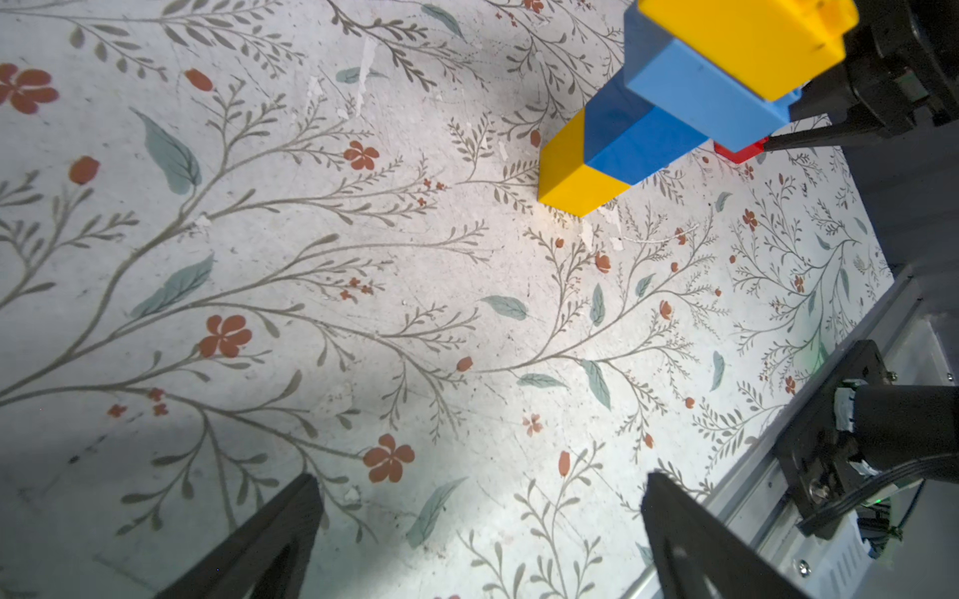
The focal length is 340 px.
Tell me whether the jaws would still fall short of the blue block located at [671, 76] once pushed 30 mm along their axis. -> Yep.
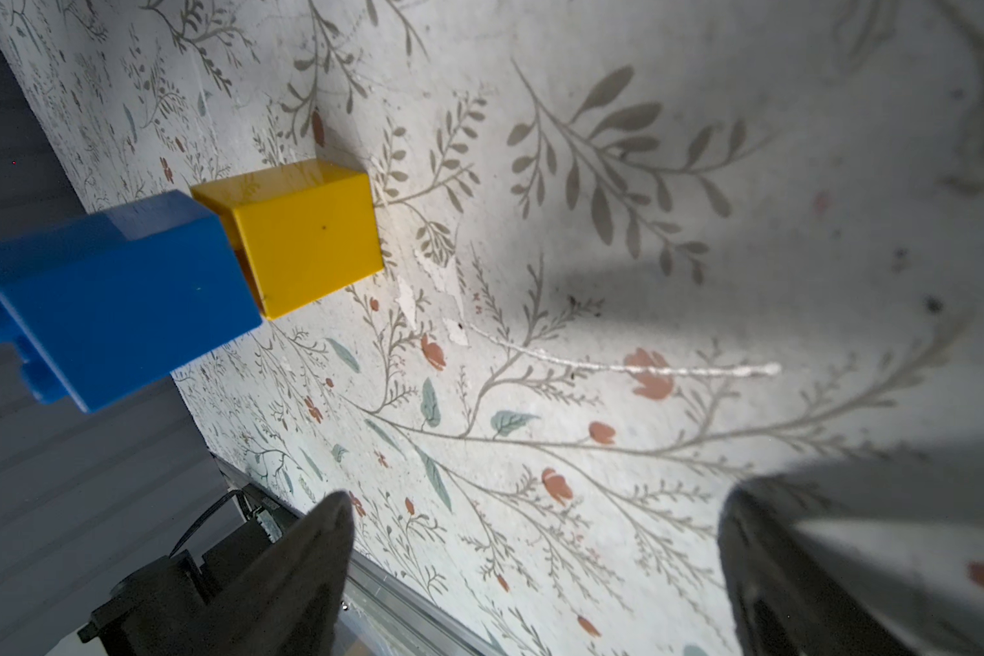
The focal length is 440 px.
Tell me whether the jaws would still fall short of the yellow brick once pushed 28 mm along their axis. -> Yep.
